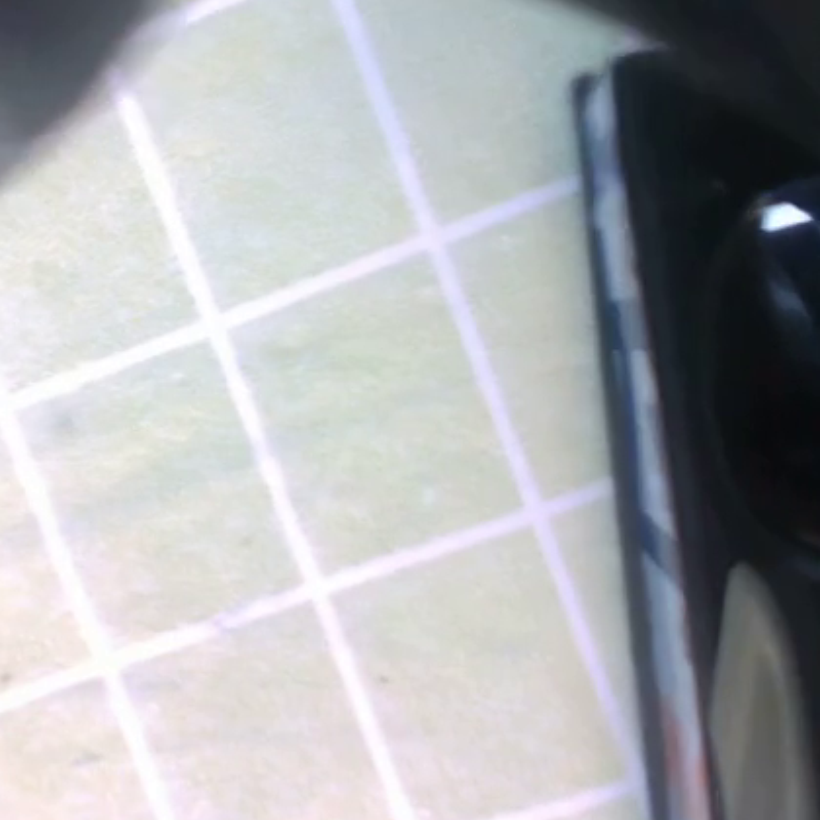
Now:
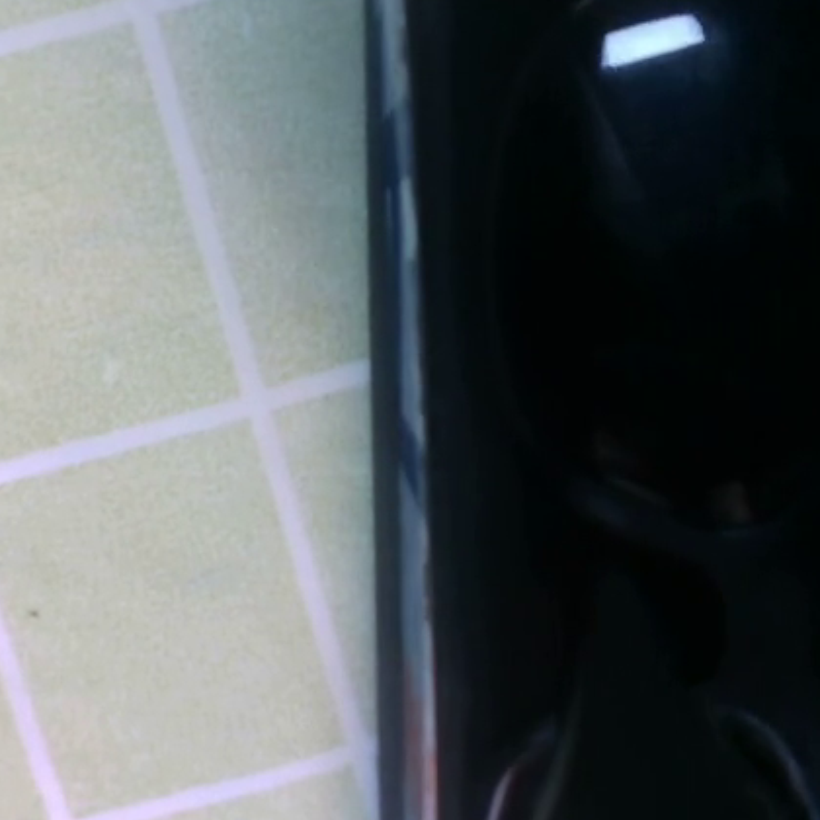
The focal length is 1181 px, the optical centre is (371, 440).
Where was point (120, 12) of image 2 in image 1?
[420, 244]
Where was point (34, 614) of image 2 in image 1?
[384, 680]
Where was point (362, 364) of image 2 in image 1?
[607, 479]
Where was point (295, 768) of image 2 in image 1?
[589, 795]
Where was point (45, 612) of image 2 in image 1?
[392, 678]
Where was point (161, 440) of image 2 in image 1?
[467, 544]
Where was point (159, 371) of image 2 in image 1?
[462, 494]
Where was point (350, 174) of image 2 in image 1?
[594, 338]
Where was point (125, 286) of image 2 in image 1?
[435, 434]
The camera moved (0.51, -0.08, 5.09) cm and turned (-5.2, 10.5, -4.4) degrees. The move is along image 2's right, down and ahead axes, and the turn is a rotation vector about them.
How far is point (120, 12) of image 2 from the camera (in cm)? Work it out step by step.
Same point in image 1: (420, 244)
Lens distortion: small
Corrected for the turn = (420, 244) rotated by (5.2, -10.5, 4.4) degrees = (221, 126)
Parallax in y = 126 − 12 = 114 px
Pixels from centre = 126 − 440 = -314 px
Depth = (focal length × move down − pixels from centre × move ahead) ÷ parallax = (1181 × (-0.08) − (-314) × 5.09) ÷ 114 = (-94.48 − (-1598.26)) ÷ 114 = 1503.78 ÷ 114 = 13.2 cm
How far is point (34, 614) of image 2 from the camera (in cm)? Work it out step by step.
Same point in image 1: (384, 680)
Lens distortion: small
Corrected for the turn = (384, 680) rotated by (5.2, -10.5, 4.4) degrees = (152, 565)
Parallax in x = 152 − 34 = 118 px
Pixels from centre = 152 − 371 = -219 px
Depth = (focal length × move right − pixels from centre × move ahead) ÷ parallax = (1181 × 0.51 − (-219) × 5.09) ÷ 118 = (602.31 − (-1114.71)) ÷ 118 = 1717.02 ÷ 118 = 14.6 cm
